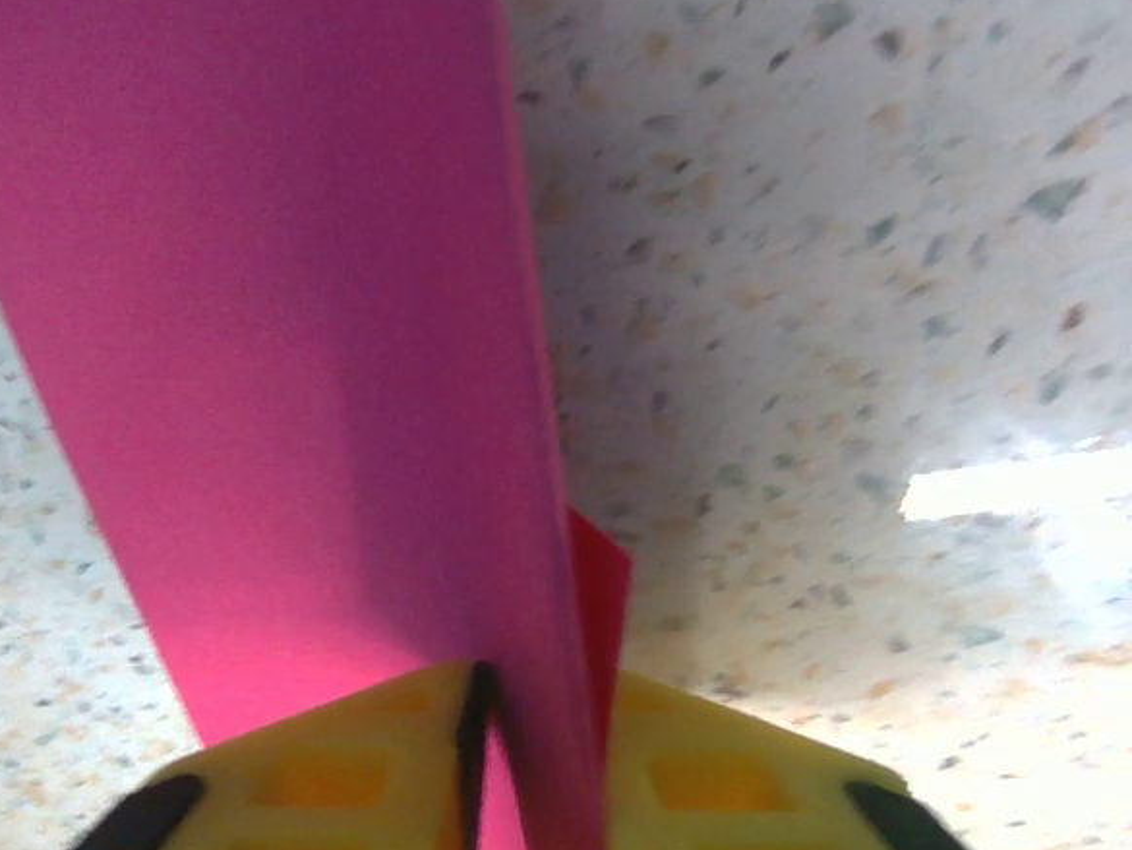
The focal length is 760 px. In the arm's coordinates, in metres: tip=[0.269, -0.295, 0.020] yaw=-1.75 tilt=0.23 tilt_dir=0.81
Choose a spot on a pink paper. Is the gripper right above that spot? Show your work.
Pink paper: pixel (283, 306)
Where the gripper would land: (522, 698)
Gap right in the picture ≈ -0.031 m
Gap up in the picture ≈ 0.046 m
Picture right, in the arm's axes = (cos(yaw), sin(yaw)) = (cos(-1.75), sin(-1.75)) = (-0.178, -0.984)
Picture up, in the arm's axes = (-sin(yaw), cos(yaw)) = (0.984, -0.178)
Move = gap right × picture right + gap up × picture up = -0.031 × (-0.178, -0.984) + 0.046 × (0.984, -0.178) = (0.051, 0.022) m
Goal = tip + move = (0.269, -0.295) + (0.051, 0.022) = (0.320, -0.273) m
Length of the move = √(0.051² + 0.022²) = 0.056 m
Lined up (within 0.02 m)? 0.056 ≥ 0.02, so no
